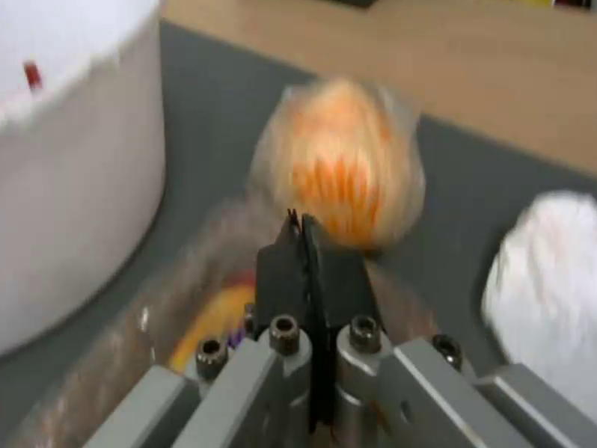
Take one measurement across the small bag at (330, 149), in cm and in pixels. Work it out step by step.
True size ≈ 8.5 cm
Endpoints: (270, 118), (423, 198)
Size in pixels = √((423 - 270)² + (198 - 118)²) = 173 px
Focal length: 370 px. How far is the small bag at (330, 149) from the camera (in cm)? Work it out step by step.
Distance = focal length × true size / size in pixels = 370 × 8.5 / 173 = 18.2 cm
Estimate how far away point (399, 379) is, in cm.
7.8
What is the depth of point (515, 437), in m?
0.061
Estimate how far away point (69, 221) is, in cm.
15.8
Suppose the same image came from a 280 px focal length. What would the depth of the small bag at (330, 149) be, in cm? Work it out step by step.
Distance = focal length × true size / size in pixels = 280 × 8.5 / 173 = 13.8 cm
